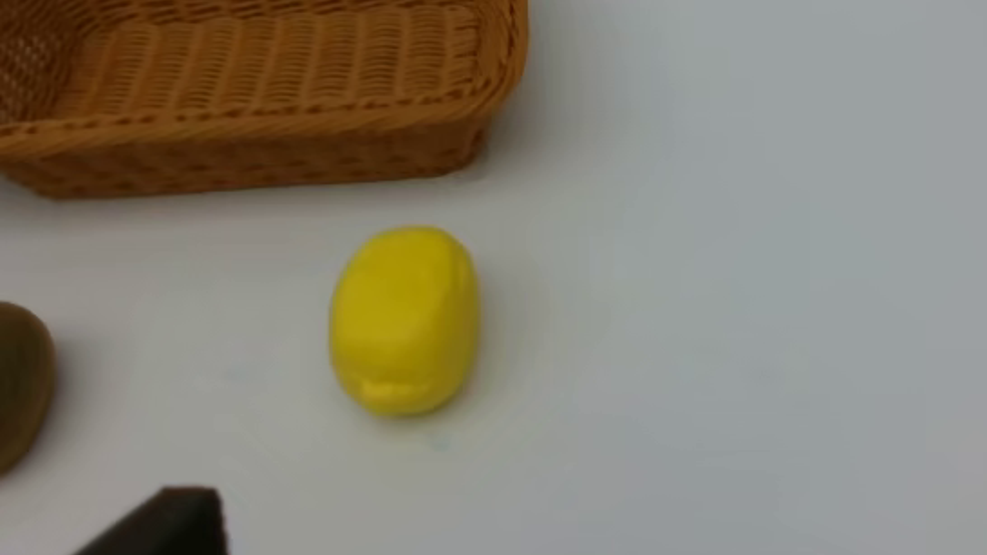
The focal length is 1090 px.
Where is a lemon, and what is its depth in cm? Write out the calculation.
Location: (407, 320)
Endpoints: (404, 228), (404, 416)
Size in pixels = 416 - 228 = 188 px
Physical size ~ 7.8 cm
Distance = focal length * physical size / size in pixels = 1090 * 7.8 / 188 = 45.2 cm
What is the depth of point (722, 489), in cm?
42.2
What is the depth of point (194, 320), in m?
0.502
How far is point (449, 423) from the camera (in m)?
0.452
